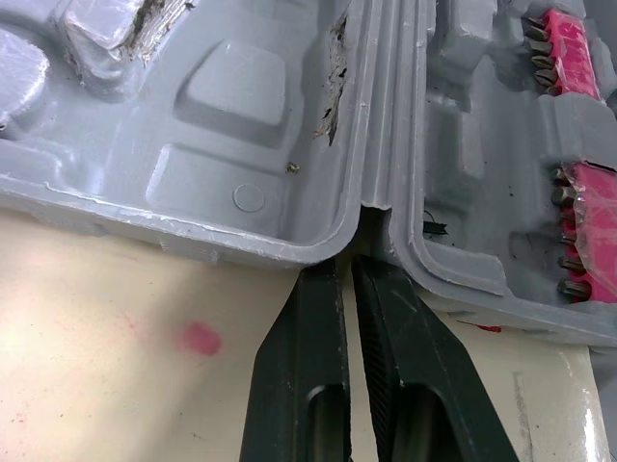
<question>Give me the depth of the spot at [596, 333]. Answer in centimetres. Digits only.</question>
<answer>9.8</answer>
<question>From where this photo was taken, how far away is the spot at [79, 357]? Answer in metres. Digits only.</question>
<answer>0.081</answer>
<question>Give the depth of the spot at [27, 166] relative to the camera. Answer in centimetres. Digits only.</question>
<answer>7.0</answer>
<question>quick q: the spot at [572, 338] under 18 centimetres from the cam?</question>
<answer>yes</answer>
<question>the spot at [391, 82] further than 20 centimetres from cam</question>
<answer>no</answer>
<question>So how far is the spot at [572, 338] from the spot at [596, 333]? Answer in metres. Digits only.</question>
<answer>0.008</answer>
